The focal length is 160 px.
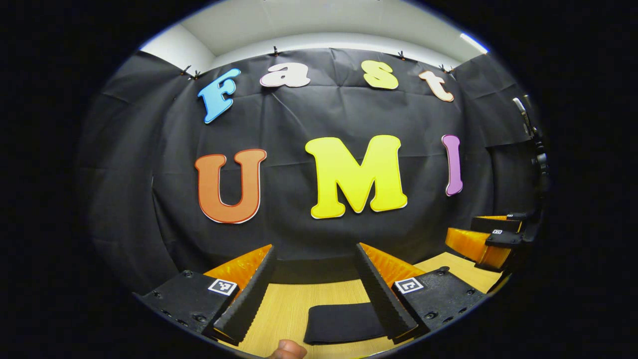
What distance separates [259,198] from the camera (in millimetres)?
455

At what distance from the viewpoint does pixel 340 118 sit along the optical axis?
0.522 meters

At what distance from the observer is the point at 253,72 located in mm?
553

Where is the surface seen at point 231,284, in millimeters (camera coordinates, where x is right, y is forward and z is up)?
(-48, 62, -64)

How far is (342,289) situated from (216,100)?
3.382 feet

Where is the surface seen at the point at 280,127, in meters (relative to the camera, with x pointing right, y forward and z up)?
(-0.128, 0.508, 0.215)

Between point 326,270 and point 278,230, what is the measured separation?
226 millimetres

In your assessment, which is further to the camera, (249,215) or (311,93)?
(311,93)

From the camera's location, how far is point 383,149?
1.618ft

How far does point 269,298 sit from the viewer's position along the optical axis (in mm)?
402

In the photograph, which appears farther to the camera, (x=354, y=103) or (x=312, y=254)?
(x=354, y=103)

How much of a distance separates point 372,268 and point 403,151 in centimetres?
51.7

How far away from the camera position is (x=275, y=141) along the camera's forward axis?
1.626 feet

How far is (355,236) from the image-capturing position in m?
0.466

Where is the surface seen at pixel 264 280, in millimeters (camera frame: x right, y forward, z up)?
(-40, 96, -84)

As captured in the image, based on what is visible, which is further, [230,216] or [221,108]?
[221,108]

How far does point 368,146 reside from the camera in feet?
1.625

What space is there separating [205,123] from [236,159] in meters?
0.287

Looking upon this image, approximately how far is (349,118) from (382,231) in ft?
1.504

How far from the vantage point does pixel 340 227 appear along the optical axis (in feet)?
1.519

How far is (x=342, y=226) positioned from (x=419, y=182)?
331mm
